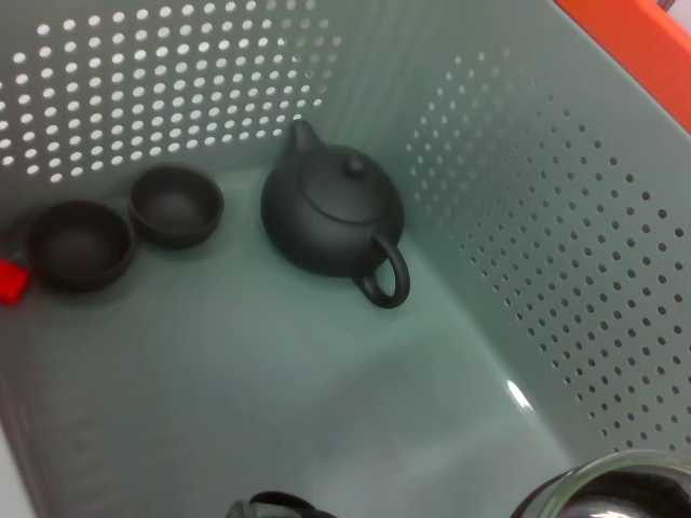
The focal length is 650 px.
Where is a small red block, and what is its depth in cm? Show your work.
Pixel: (15, 277)
Endpoints: (15, 266), (15, 304)
Span in pixels = 304 - 266 = 38 px
True span ≈ 1.8 cm
Distance = focal length × true span / span in pixels = 650 × 1.8 / 38 = 30.8 cm
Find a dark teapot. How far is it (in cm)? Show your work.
Pixel: (332, 207)
Endpoints: (269, 177), (397, 241)
Span in pixels = √((397 - 269)² + (241 - 177)²) = 143 px
True span ≈ 7.8 cm
Distance = focal length × true span / span in pixels = 650 × 7.8 / 143 = 35.5 cm
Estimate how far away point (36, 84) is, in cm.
27.1
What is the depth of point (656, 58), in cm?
25.5
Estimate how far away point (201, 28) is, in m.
0.293
